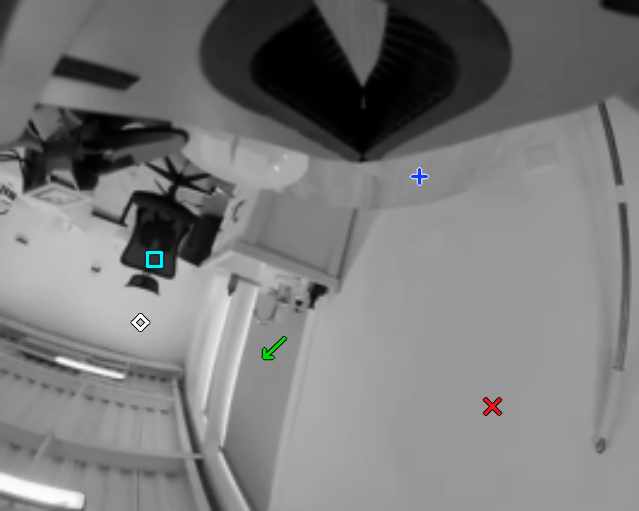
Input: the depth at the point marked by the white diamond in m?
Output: 4.20
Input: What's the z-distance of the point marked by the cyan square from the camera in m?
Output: 2.19
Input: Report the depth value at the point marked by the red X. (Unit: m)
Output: 0.46
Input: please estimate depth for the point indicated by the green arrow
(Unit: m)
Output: 1.89
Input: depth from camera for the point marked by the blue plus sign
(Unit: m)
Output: 0.41
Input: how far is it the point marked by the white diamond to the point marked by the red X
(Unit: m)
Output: 5.30
